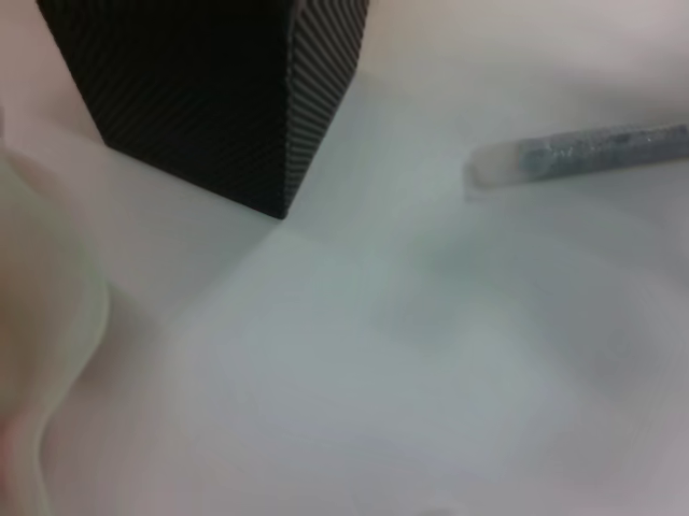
In camera coordinates, the pen holder located at (205, 97) has a depth of 17.7 cm.
In camera coordinates, the point at (281, 495) has a depth of 20.1 cm.
In camera coordinates, the point at (518, 474) has a depth of 20.8 cm.
In camera coordinates, the point at (621, 170) has a depth of 24.8 cm.
